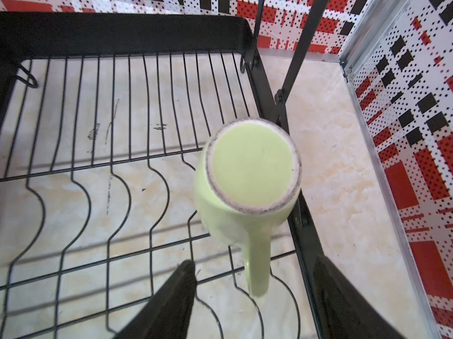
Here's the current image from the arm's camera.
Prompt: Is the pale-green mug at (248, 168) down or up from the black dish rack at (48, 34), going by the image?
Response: down

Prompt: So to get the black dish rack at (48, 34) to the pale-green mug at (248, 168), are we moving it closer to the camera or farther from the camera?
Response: closer

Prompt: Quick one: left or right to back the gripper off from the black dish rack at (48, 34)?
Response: right

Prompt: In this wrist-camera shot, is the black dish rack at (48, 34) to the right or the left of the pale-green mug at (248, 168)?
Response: left

